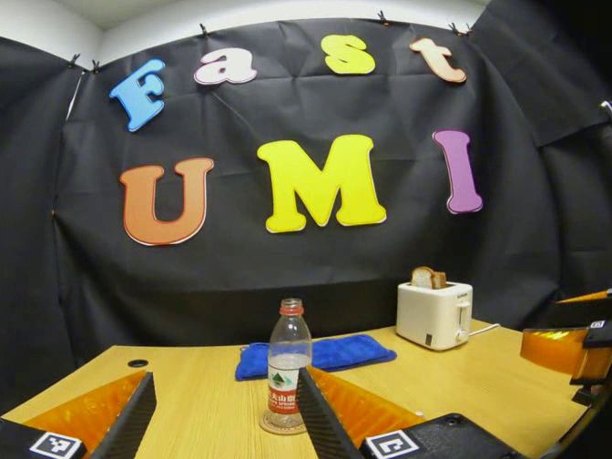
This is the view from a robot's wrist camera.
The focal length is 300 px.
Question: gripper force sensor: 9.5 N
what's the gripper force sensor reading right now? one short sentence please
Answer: the gripper force sensor reads 9.5 N.

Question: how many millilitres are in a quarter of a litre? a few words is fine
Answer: 250 millilitres

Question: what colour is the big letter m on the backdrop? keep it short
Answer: bright yellow

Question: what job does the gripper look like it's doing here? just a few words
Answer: probably picking up or placing a bottle

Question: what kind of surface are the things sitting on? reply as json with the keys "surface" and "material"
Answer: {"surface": "table", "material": "light wood"}

Question: how far apart the white toaster at (435, 314) and pixel (90, 330)
Answer: Looks like 94.1 centimeters.

